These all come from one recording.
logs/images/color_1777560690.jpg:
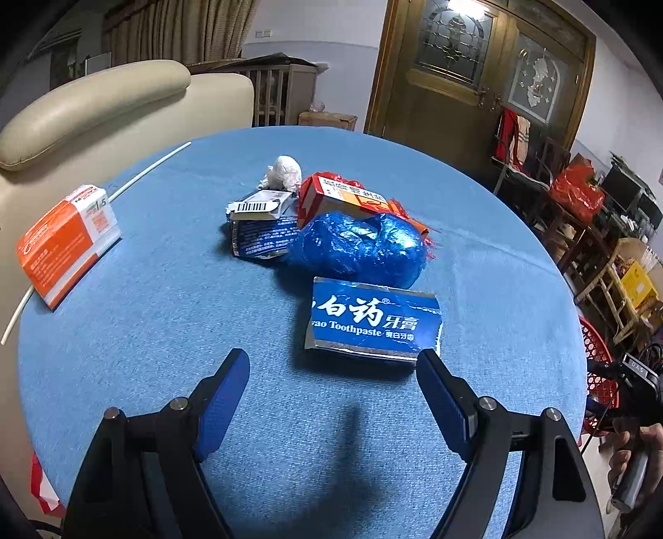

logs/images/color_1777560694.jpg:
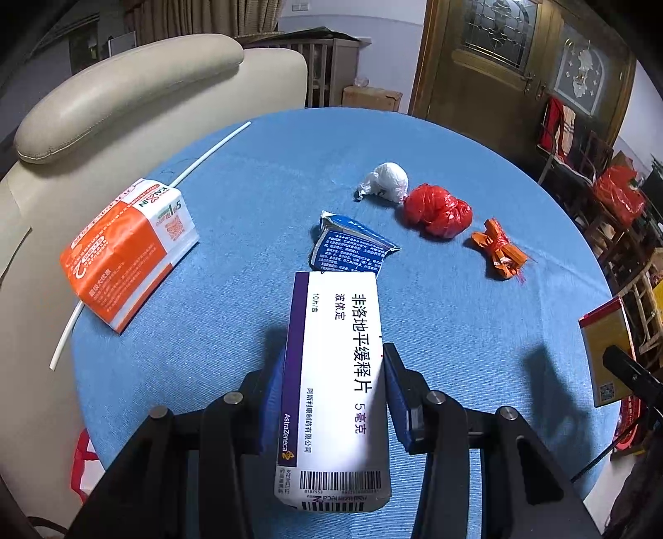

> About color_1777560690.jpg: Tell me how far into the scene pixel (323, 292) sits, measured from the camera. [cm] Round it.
16
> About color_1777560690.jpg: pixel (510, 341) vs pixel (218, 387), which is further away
pixel (510, 341)
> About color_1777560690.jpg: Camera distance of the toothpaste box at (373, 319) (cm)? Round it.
15
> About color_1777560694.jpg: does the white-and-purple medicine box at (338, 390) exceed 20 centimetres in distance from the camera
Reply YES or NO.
NO
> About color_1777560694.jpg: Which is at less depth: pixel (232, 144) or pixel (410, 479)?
pixel (410, 479)
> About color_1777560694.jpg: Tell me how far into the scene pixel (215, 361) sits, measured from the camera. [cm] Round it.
18
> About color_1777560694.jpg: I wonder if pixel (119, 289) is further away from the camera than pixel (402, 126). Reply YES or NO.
NO
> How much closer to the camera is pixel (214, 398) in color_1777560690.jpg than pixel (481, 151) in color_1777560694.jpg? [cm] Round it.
39
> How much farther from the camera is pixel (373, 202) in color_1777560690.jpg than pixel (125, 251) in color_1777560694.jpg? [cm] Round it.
7
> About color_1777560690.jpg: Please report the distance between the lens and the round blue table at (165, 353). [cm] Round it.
16
